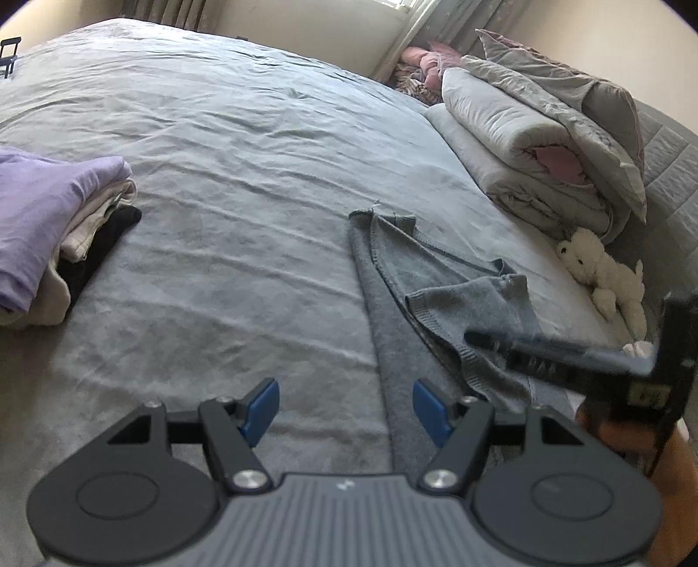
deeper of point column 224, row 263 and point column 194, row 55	point column 194, row 55
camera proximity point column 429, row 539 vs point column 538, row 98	point column 429, row 539
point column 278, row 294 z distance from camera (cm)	24.4
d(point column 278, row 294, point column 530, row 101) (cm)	82.3
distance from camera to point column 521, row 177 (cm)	62.1
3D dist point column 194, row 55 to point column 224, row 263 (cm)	80.5
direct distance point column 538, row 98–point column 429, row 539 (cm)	92.4
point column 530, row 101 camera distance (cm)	61.1
